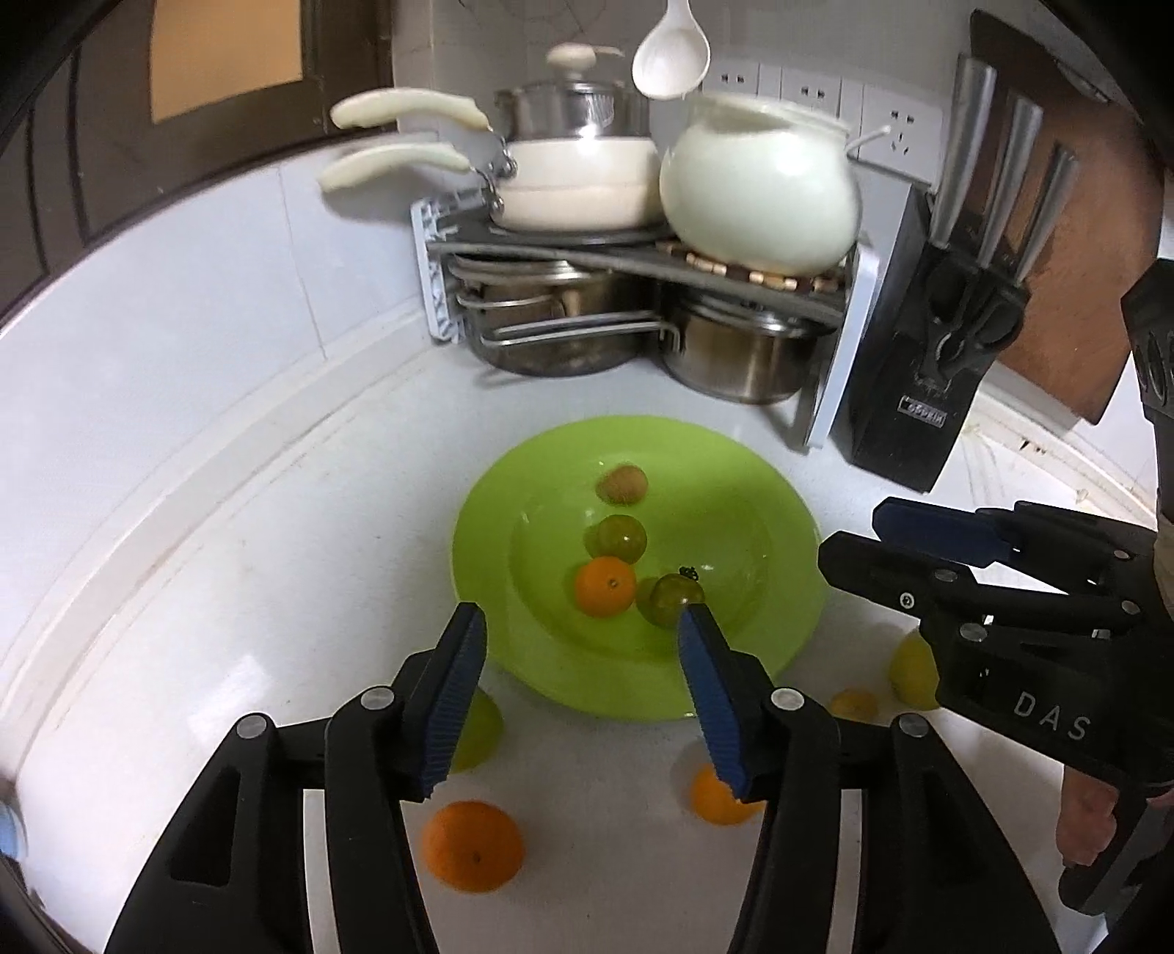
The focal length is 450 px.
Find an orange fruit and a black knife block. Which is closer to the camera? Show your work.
Orange fruit: at (605, 584), depth ≈ 22.2 cm
Black knife block: at (910, 398), depth ≈ 26.7 cm
Comparison: 22.2 < 26.7
Answer: orange fruit
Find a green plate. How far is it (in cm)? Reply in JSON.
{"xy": [719, 511], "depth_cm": 28.4}
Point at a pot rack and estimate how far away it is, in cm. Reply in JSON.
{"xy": [450, 223], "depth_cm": 37.6}
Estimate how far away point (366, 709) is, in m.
0.070
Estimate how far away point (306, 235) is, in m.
0.287
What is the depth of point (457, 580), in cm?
23.2
